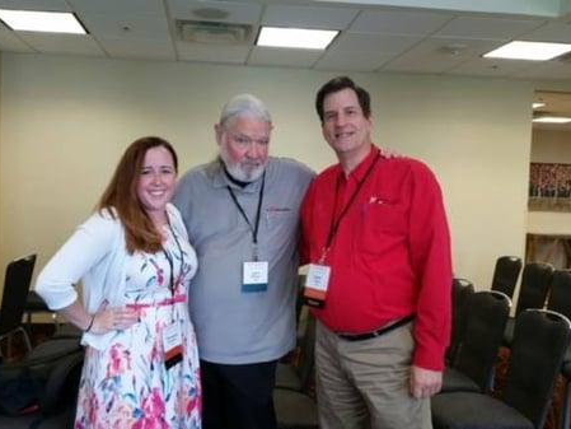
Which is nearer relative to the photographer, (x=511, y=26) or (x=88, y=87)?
(x=511, y=26)

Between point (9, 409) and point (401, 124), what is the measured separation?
480cm

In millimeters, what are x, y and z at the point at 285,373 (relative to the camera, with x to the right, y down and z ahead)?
(0, 771, 2832)

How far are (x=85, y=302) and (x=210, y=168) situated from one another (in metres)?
0.61

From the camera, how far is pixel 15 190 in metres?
5.41

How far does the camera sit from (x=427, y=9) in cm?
381

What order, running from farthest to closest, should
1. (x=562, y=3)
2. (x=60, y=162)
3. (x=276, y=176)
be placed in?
(x=60, y=162) → (x=562, y=3) → (x=276, y=176)

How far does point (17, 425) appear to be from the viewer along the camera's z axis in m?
2.10

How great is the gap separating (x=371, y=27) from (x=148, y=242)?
121 inches

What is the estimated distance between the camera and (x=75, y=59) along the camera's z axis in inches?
215

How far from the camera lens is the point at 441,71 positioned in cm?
589

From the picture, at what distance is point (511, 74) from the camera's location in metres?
5.90

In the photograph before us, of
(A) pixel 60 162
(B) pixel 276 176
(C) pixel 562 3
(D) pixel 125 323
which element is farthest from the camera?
(A) pixel 60 162

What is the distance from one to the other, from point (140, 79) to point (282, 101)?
4.61ft

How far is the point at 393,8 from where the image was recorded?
3.78m

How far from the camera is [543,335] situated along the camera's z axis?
260cm

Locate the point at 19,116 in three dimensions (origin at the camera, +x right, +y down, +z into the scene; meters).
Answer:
(-2.49, -0.92, 5.38)

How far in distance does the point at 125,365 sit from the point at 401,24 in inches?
130

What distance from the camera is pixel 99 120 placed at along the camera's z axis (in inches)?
218

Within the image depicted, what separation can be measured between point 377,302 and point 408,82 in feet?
15.3

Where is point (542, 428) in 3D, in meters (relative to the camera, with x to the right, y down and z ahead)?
(1.06, 0.89, 2.46)

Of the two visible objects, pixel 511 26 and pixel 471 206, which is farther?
pixel 471 206

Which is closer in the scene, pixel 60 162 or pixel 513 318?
pixel 513 318
